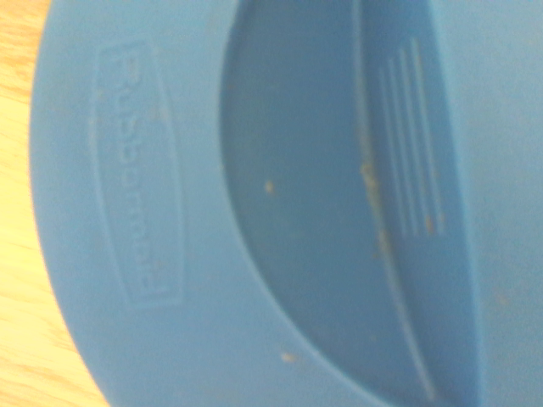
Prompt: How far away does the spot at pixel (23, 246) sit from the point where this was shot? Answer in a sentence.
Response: I'd estimate 32.3 cm.

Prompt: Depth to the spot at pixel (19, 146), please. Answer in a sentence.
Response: I'd say 33.0 cm.

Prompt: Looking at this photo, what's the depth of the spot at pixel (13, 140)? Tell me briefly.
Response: Roughly 33.0 cm from the viewpoint.

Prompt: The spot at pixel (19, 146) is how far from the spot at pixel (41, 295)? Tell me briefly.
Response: 9.6 cm

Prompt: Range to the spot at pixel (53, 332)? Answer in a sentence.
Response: It's 31.9 cm away.

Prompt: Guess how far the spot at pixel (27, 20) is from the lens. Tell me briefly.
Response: 33.9 cm or so.

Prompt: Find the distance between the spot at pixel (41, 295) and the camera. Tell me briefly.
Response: 32.1 cm, roughly.

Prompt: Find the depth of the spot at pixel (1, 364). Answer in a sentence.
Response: It's 31.5 cm away.

